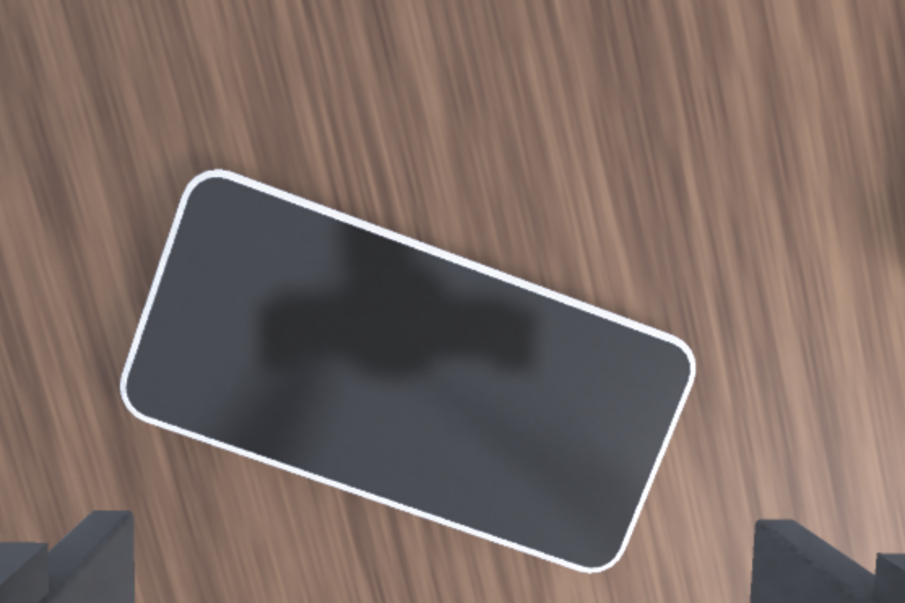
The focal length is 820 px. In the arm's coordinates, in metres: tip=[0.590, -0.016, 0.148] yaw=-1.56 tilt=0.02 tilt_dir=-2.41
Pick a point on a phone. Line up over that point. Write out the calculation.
Phone: pixel (403, 373)
Where the gripper would land: (412, 406)
Offset right in the image ≈ -0.003 m
Offset up in the image ≈ 0.010 m
Image right, in the arm's axes = (cos(yaw), sin(yaw)) = (cos(-1.56), sin(-1.56)) = (0.011, -1.000)
Image up, in the arm's axes = (-sin(yaw), cos(yaw)) = (1.000, 0.011)
Move = offset right × image right + offset up × image up = -0.003 × (0.011, -1.000) + 0.010 × (1.000, 0.011) = (0.010, 0.003) m
Goal = tip + move = (0.590, -0.016) + (0.010, 0.003) = (0.600, -0.013) m
Length of the move = √(0.010² + 0.003²) = 0.010 m
Lined up already (within 0.02 m)? 0.010 < 0.02, so yes
